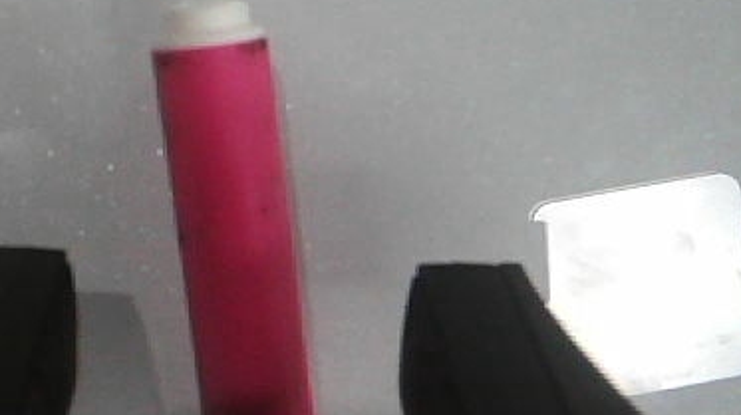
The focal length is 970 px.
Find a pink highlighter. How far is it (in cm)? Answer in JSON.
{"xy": [217, 94], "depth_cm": 12.2}
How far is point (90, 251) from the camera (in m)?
0.140
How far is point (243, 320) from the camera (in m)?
0.127
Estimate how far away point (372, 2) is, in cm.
13.8
